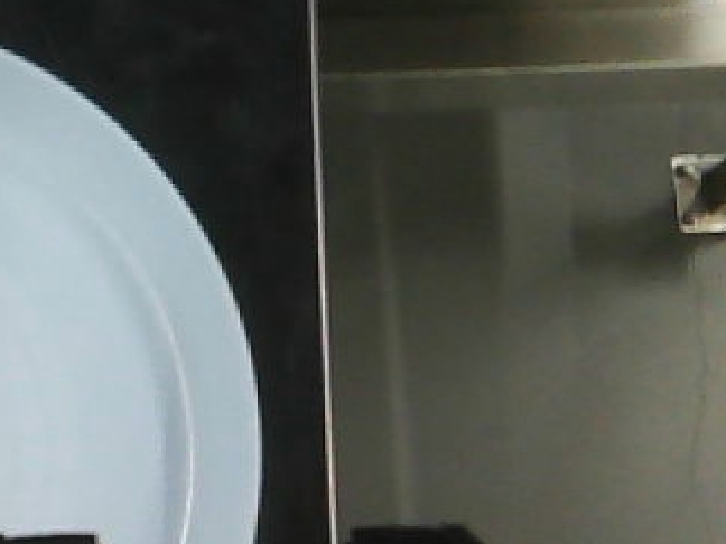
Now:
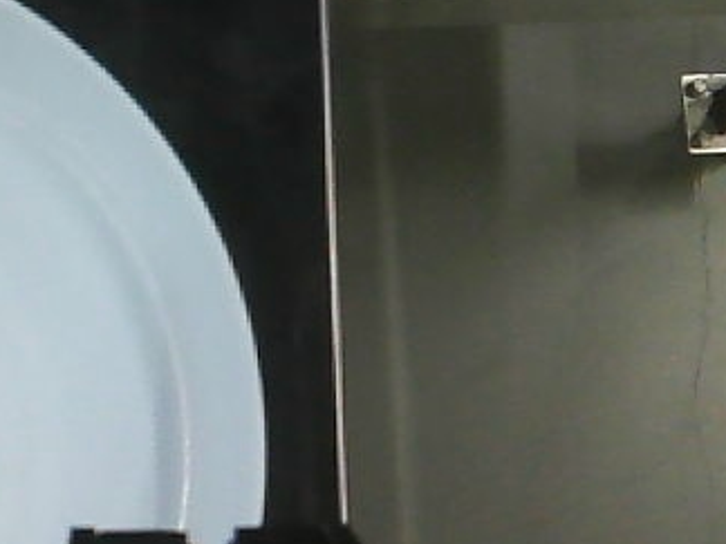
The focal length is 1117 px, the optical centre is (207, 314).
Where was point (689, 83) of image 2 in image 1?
[678, 166]
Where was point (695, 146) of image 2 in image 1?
[687, 225]
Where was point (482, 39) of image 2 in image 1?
[480, 122]
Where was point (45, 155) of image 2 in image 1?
[71, 205]
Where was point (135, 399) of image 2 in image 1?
[148, 417]
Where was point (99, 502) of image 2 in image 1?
[115, 508]
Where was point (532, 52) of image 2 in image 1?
[527, 135]
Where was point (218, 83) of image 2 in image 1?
[222, 144]
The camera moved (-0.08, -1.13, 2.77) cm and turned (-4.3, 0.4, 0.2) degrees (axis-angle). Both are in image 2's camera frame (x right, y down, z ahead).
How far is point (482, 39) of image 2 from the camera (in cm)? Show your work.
Match in image 1: (480, 122)
Lens distortion: small
With the camera's turn undone = (480, 122) rotated by (4.3, -0.4, -0.2) degrees = (475, 34)
Shift in x = 475 − 482 = -7 px, too small to triangulate
Depth ≈ 105.8 cm
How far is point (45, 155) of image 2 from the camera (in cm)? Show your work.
Match in image 1: (71, 205)
Lens distortion: small
With the camera's turn undone = (71, 205) rotated by (4.3, -0.4, -0.2) degrees = (61, 120)
Shift in y = 120 − 155 = -35 px
Pixels from centre = 120 − 314 = -194 px
Depth = (focal length × move down − pixels from centre × move ahead) / shift = (1117 × (-1.13) − (-194) × 2.77) / (-35) = (-1262.21 − (-537.38)) / (-35) = -724.83 / (-35) = 20.7 cm
